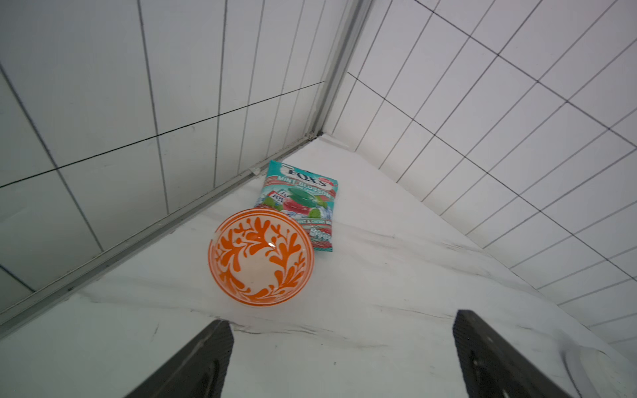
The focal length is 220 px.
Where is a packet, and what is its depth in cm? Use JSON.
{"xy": [297, 192], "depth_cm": 36.5}
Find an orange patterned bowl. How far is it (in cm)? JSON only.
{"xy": [259, 250], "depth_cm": 28.2}
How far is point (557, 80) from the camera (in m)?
0.338
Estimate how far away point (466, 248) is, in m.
0.513
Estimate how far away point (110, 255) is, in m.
0.267
